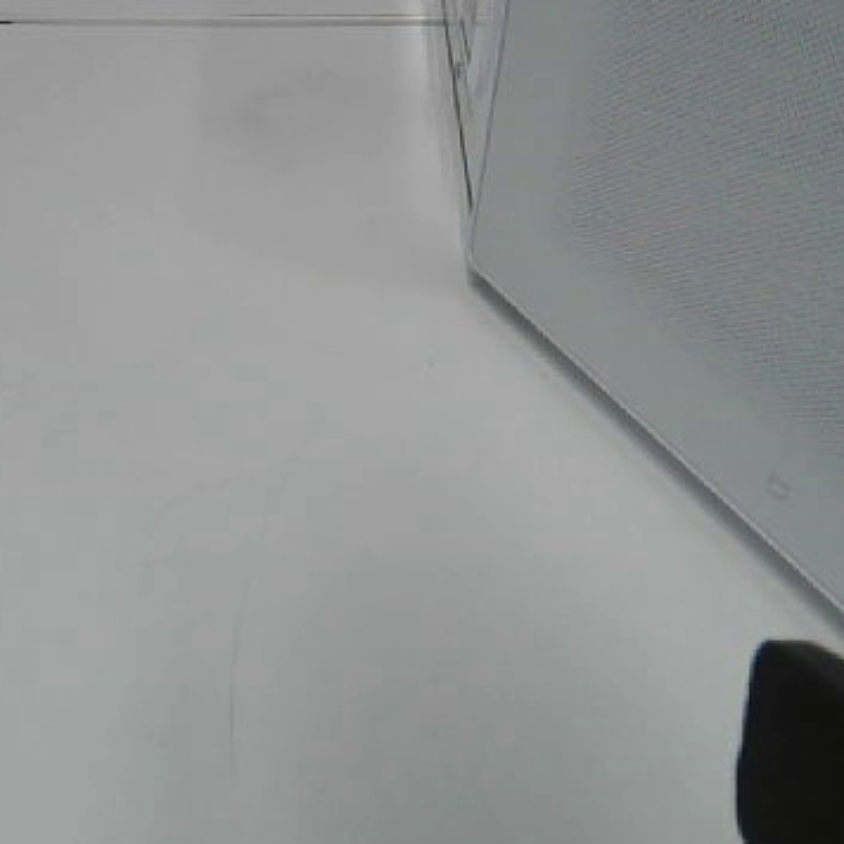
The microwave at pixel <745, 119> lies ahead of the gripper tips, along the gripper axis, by 27.4 centimetres.
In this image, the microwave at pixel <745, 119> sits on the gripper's right.
